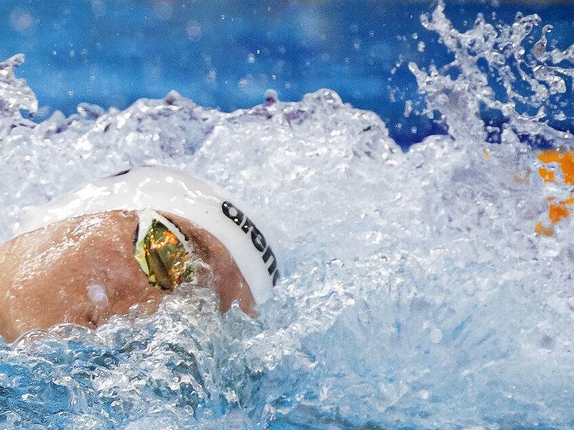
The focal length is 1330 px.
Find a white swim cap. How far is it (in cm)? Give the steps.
Position in the image: (175, 204)
Edges: (30, 209), (269, 245)
Size in pixels = √((269 - 30)² + (245 - 209)²) = 242 px
Physical size ≈ 21.9 cm
Distance = focal length × physical size / size in pixels = 1330 × 21.9 / 242 = 120.4 cm
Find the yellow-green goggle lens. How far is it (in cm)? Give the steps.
Position in the image: (163, 257)
Edges: (149, 226), (175, 286)
Size in pixels = √((175 - 149)² + (286 - 226)²) = 65 px
Physical size ≈ 5.6 cm
Distance = focal length × physical size / size in pixels = 1330 × 5.6 / 65 = 114.6 cm
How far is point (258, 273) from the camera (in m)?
1.195
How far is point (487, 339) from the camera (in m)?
1.258
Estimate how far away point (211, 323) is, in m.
1.131
